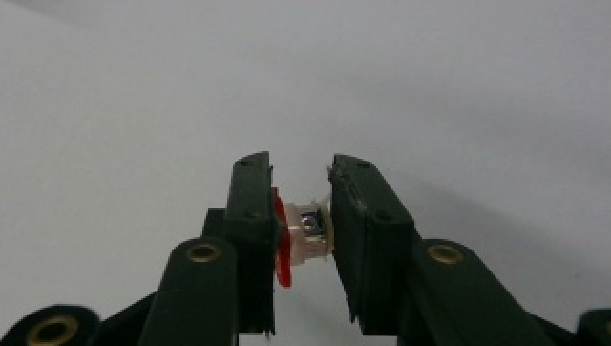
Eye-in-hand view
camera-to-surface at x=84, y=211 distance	17.8 centimetres
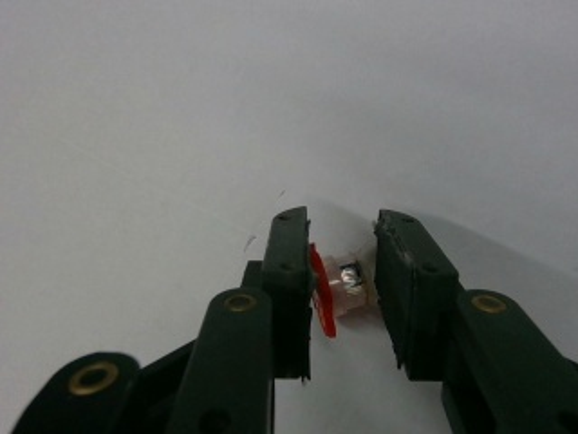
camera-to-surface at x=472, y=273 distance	10.3 centimetres
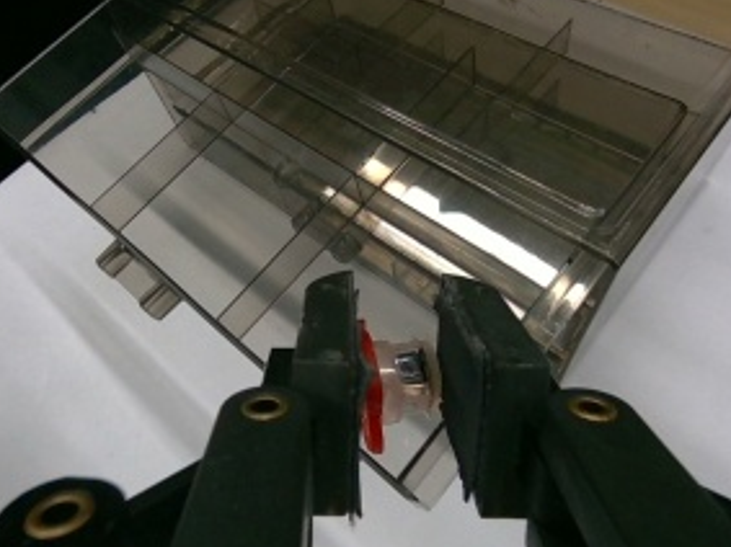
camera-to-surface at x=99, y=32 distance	23.8 centimetres
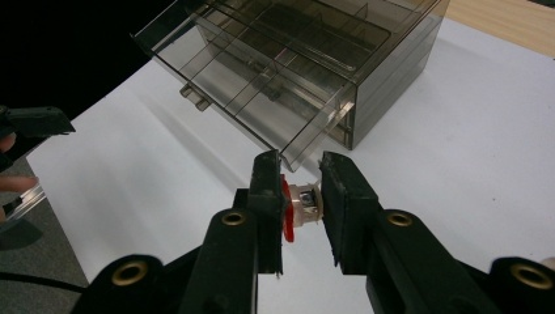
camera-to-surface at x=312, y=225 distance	26.5 centimetres
